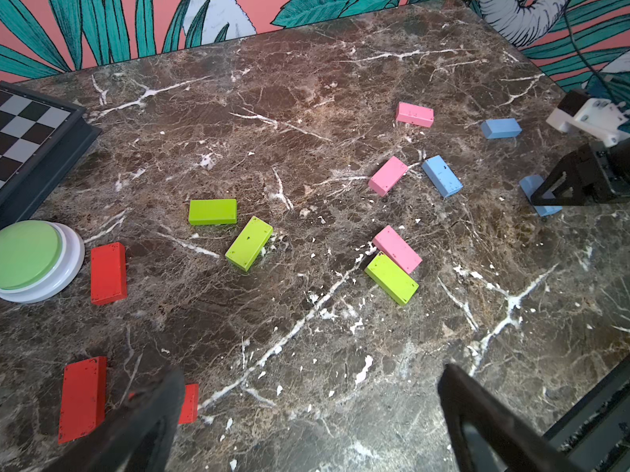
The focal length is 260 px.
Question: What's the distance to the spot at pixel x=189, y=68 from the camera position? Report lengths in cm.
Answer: 45.1

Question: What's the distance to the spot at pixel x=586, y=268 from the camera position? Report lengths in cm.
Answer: 38.3

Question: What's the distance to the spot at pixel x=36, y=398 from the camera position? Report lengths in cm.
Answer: 25.2

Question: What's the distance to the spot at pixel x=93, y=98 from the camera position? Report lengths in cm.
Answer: 40.2

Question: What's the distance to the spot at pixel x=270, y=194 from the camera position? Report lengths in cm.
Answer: 37.1

